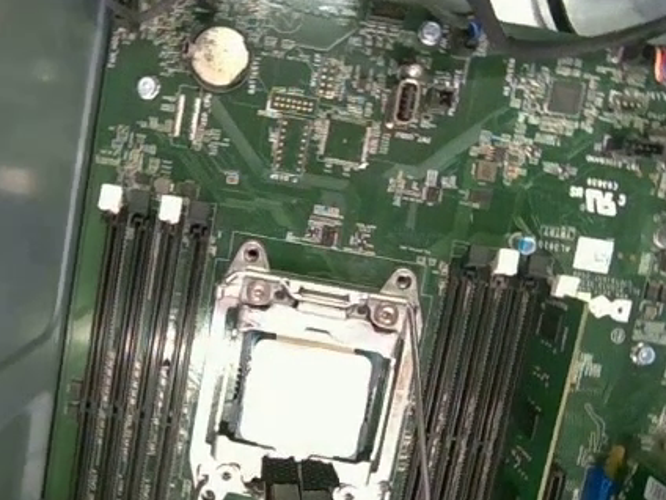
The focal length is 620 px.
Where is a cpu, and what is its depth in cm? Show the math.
Location: (307, 401)
Endpoints: (242, 390), (366, 410)
Apparent size = √((366 − 242)² + (410 − 390)²) = 126 px
True size ≈ 4.6 cm
Depth = focal length × true size ÷ apparent size = 620 × 4.6 ÷ 126 = 22.6 cm
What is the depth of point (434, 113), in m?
0.222
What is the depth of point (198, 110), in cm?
22.4
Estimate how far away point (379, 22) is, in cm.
22.0
